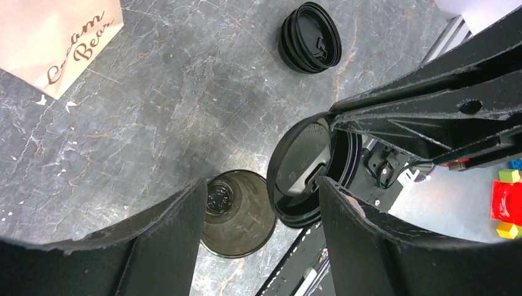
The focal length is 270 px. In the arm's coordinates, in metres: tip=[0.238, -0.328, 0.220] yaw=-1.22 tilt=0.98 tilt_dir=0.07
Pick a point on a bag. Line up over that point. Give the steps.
Bag: pixel (56, 32)
Spot straight below the gripper: (200, 169)
Offset right in the image ≈ -0.129 m
Offset up in the image ≈ 0.114 m
Image right, in the arm's axes = (cos(yaw), sin(yaw)) = (cos(-1.22), sin(-1.22)) = (0.344, -0.939)
Image up, in the arm's axes = (-sin(yaw), cos(yaw)) = (0.939, 0.344)
Move = offset right × image right + offset up × image up = -0.129 × (0.344, -0.939) + 0.114 × (0.939, 0.344) = (0.063, 0.160) m
New position = tip + move = (0.238, -0.328) + (0.063, 0.160) = (0.301, -0.168) m
Length of the move = √(0.063² + 0.160²) = 0.172 m
Lined up before moving (within 0.02 m)? 0.172 ≥ 0.02, so no
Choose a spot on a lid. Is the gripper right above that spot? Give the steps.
Lid: pixel (317, 151)
Spot straight below the gripper: (200, 169)
Offset right in the image ≈ 0.054 m
Offset up in the image ≈ 0.019 m
Image right, in the arm's axes = (cos(yaw), sin(yaw)) = (cos(-1.22), sin(-1.22)) = (0.344, -0.939)
Image up, in the arm's axes = (-sin(yaw), cos(yaw)) = (0.939, 0.344)
Move = offset right × image right + offset up × image up = 0.054 × (0.344, -0.939) + 0.019 × (0.939, 0.344) = (0.036, -0.044) m
New position = tip + move = (0.238, -0.328) + (0.036, -0.044) = (0.274, -0.372) m
Length of the move = √(0.036² + (-0.044)²) = 0.057 m
Lined up (within 0.02 m)? 0.057 ≥ 0.02, so no
